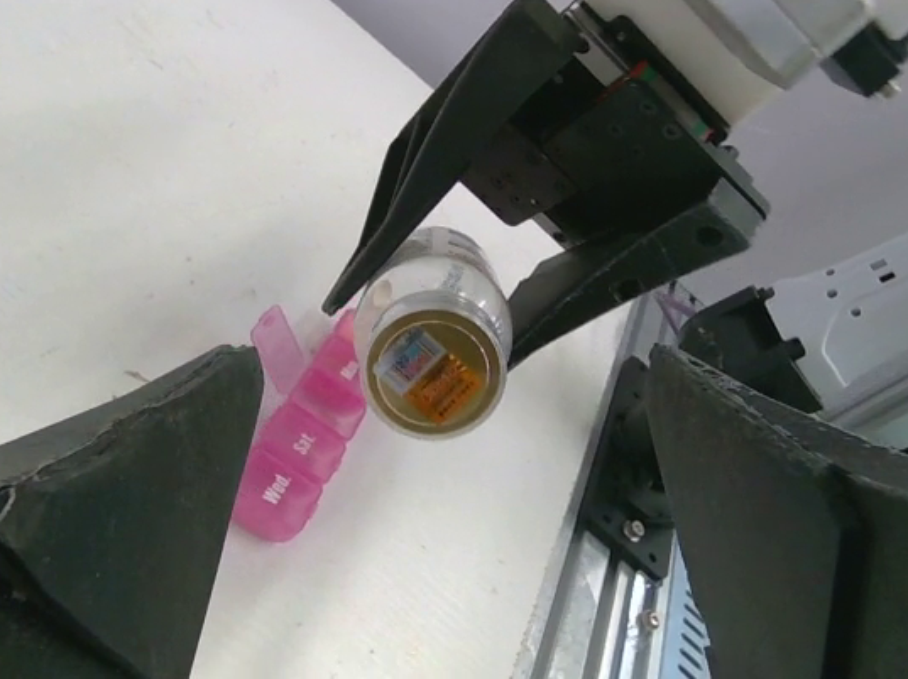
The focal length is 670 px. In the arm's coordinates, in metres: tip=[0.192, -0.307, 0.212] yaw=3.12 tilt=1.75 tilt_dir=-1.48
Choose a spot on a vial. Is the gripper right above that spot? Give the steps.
Vial: at (432, 320)
Where the gripper would land: (184, 657)
Offset right in the picture ~ 0.000 m
Offset up in the picture ~ 0.024 m
Picture right, in the arm's axes = (cos(yaw), sin(yaw)) = (cos(3.12), sin(3.12)) = (-1.000, 0.022)
Picture up, in the arm's axes = (-sin(yaw), cos(yaw)) = (-0.022, -1.000)
Move = offset right * picture right + offset up * picture up = 0.000 * (-1.000, 0.022) + 0.024 * (-0.022, -1.000) = (-0.001, -0.024) m
New position = tip + move = (0.192, -0.307) + (-0.001, -0.024) = (0.191, -0.331) m
Distance to move = sqrt((-0.001)**2 + (-0.024)**2) = 0.024 m
Lined up (within 0.02 m)? 0.024 >= 0.02, so no
